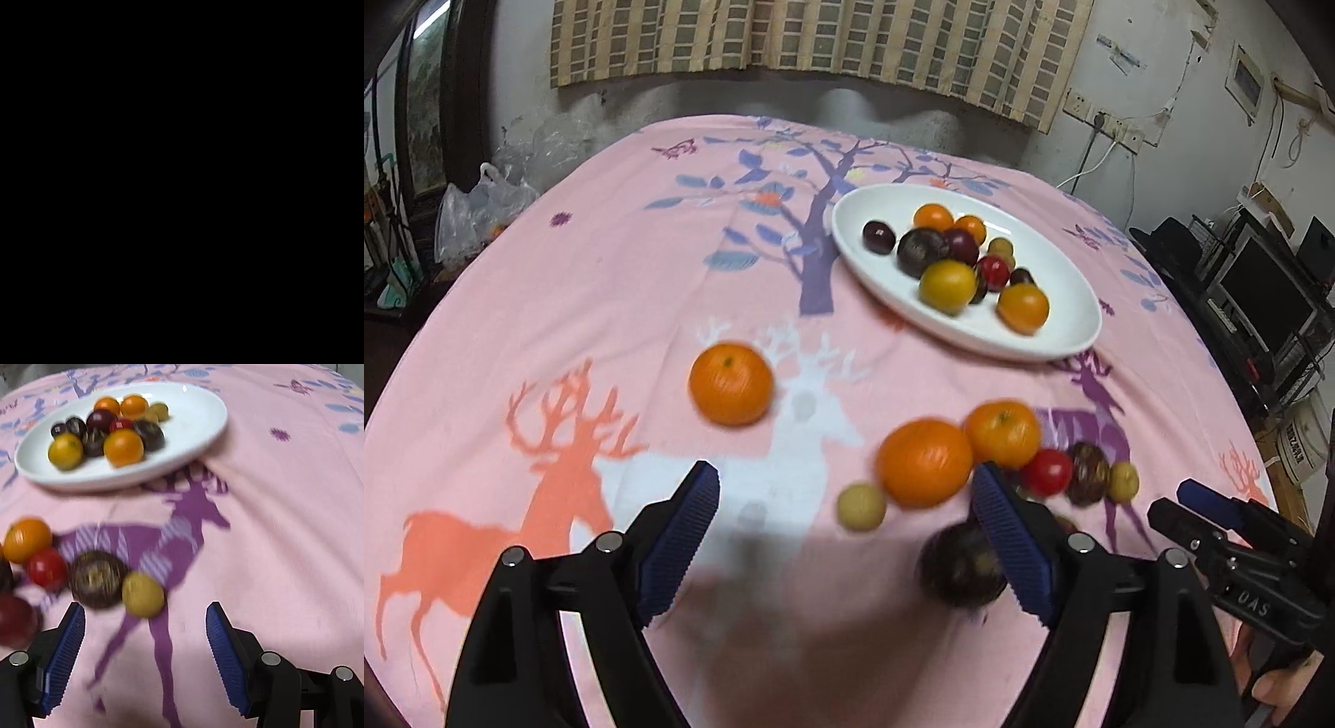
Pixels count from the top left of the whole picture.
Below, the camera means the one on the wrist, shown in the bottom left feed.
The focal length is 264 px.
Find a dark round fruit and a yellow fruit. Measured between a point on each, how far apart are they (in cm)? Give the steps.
Dark round fruit: at (98, 579), depth ≈ 16.3 cm
Yellow fruit: at (143, 594), depth ≈ 15.0 cm
Gap in the image plane ≈ 2.9 cm
Depth gap = 16.3 - 15.0 = 1.3 cm
Straight-line distance = √(gap in the image plane² + depth gap²) = √(2.9² + 1.3²) = 3.2 cm
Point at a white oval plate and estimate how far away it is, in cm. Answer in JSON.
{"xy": [187, 404], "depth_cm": 31.6}
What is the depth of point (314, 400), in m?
0.309
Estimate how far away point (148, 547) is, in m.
0.190
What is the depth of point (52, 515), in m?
0.231
